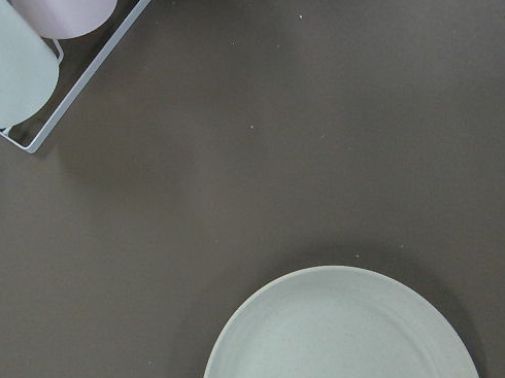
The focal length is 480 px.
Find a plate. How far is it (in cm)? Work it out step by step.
Position in the image: (327, 336)
Edges: (220, 336), (458, 336)
Size in pixels = 458 - 220 = 238 px
Physical size ≈ 17.4 cm
Depth = focal length * physical size / size in pixels = 480 * 17.4 / 238 = 35.1 cm
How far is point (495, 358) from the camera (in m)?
0.361
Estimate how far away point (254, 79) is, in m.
0.416
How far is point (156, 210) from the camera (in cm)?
39.4
